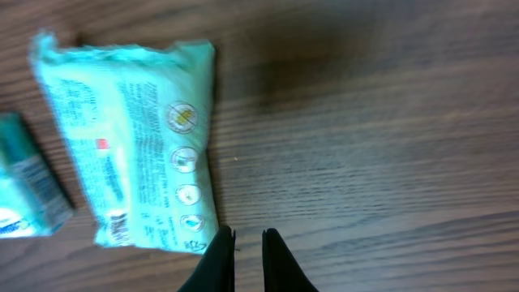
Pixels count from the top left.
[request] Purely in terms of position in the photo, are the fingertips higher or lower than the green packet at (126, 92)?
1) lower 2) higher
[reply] 1
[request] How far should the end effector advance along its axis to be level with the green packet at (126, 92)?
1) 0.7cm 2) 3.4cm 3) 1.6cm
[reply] 2
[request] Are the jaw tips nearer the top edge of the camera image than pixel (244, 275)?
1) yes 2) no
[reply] 1
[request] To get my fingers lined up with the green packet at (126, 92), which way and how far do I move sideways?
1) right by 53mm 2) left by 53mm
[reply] 2
